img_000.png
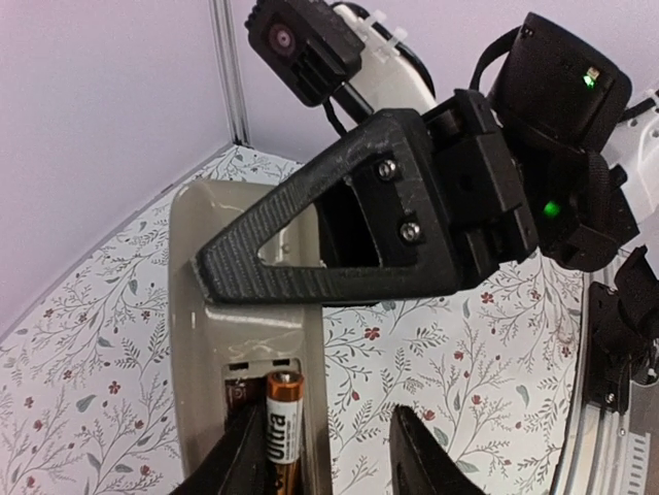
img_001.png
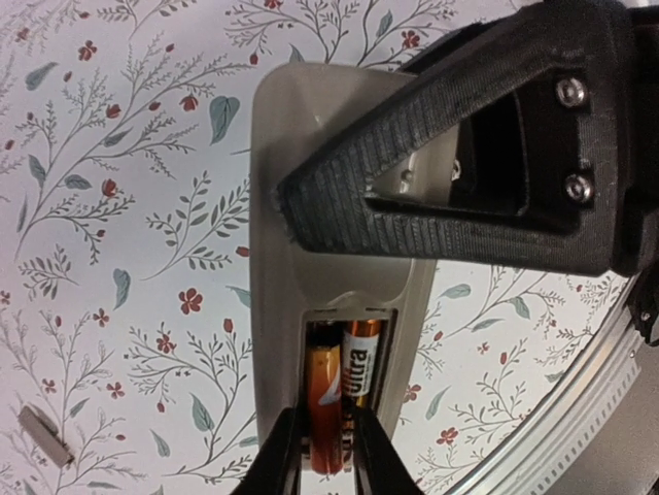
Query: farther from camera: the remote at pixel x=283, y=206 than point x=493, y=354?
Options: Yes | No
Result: No
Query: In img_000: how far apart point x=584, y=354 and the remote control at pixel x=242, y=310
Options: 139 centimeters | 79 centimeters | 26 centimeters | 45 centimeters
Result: 45 centimeters
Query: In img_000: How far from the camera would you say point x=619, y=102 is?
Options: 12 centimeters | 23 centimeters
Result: 12 centimeters
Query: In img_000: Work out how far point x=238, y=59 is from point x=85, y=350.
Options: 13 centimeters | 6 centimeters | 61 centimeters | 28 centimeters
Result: 61 centimeters
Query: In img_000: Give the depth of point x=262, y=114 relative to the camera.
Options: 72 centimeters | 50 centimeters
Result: 72 centimeters
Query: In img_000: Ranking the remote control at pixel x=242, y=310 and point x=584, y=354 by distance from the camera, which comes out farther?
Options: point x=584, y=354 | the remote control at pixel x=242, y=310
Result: point x=584, y=354
